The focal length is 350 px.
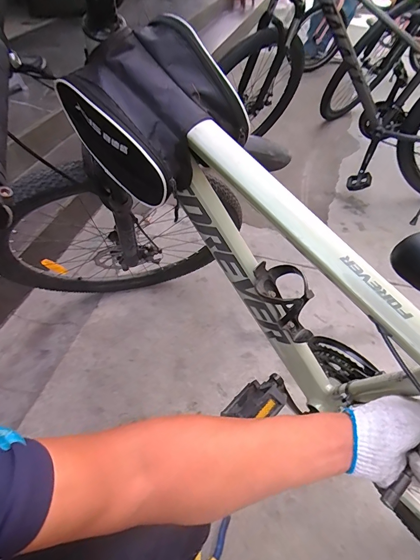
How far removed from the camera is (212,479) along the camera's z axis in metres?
0.32

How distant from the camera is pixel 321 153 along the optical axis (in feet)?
5.80

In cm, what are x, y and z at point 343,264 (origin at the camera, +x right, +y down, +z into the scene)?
(14.1, -1.6, 36.5)

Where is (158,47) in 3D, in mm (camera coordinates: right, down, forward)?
(-61, -276, 410)

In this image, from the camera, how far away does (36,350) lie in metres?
1.07

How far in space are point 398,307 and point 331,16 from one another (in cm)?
120.5

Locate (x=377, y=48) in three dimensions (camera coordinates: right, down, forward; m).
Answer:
(0.834, -1.153, 1.721)

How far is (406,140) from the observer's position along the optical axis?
139.8 cm

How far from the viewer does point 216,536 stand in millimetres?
730

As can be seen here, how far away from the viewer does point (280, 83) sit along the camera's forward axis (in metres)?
1.55

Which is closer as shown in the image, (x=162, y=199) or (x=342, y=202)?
(x=162, y=199)

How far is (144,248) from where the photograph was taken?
85.9 centimetres

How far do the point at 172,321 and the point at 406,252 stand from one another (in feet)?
3.01

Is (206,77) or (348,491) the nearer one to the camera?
(206,77)

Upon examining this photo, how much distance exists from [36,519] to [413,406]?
1.196ft

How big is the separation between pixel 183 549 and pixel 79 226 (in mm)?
1383

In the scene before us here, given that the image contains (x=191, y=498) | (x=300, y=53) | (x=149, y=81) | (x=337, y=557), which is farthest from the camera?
(x=300, y=53)

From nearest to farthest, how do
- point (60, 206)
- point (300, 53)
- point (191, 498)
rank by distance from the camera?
point (191, 498), point (60, 206), point (300, 53)

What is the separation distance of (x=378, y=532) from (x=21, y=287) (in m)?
1.20

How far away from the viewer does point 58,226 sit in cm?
146.6

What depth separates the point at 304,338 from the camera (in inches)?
21.74

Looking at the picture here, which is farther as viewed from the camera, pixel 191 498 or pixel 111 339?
pixel 111 339

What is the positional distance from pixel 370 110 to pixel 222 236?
4.006ft
